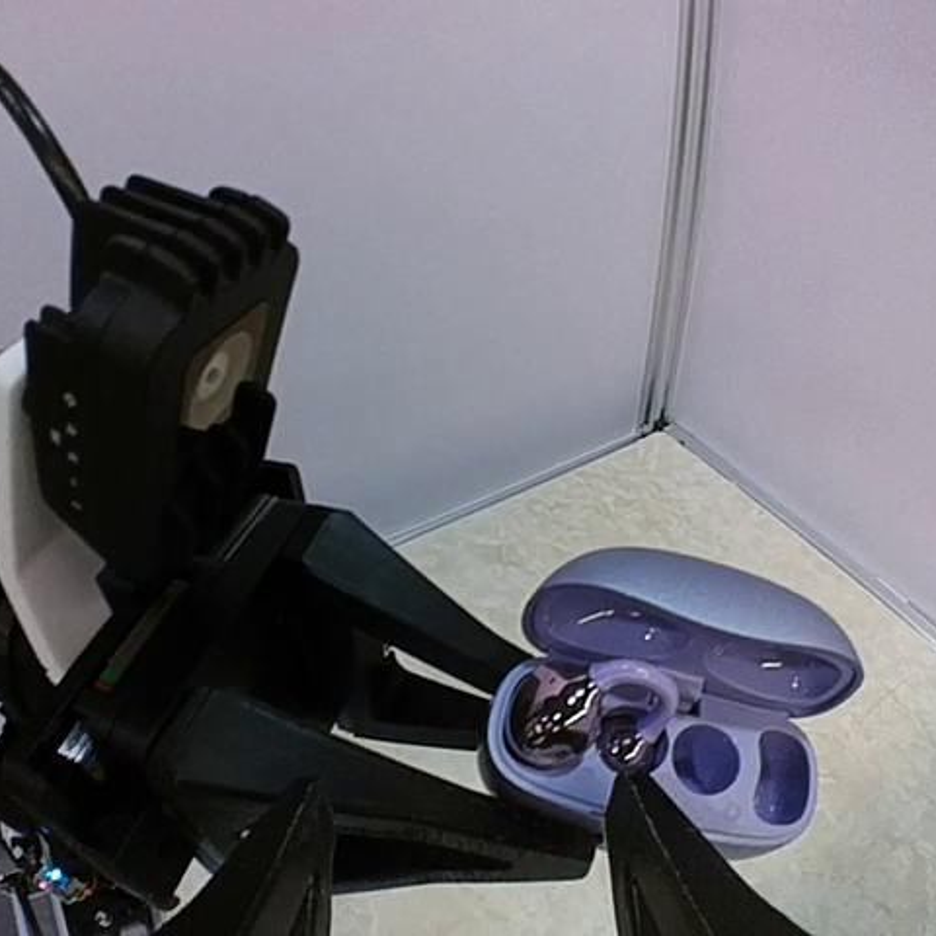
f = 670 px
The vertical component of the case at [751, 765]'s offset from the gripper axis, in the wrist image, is 0.003 m up.
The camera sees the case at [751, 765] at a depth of 0.094 m.
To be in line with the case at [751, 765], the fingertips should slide 0.046 m to the right.
